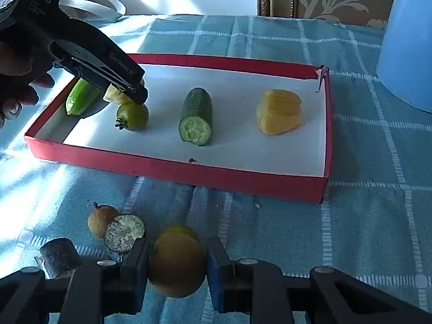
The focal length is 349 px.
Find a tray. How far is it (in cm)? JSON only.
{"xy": [180, 170], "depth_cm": 31.2}
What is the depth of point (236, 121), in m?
0.382
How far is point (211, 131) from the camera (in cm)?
35.3
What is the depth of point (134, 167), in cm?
32.9
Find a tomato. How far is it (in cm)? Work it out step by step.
Location: (133, 116)
Endpoints: (116, 113), (148, 119)
Size in pixels = √((148 − 116)² + (119 − 113)²) = 33 px
Physical size ≈ 3.5 cm
Depth = focal length × physical size / size in pixels = 349 × 3.5 / 33 = 37.0 cm
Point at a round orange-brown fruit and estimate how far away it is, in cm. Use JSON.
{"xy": [177, 268], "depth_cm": 12.5}
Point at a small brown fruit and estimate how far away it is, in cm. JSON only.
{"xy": [102, 219], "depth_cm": 28.2}
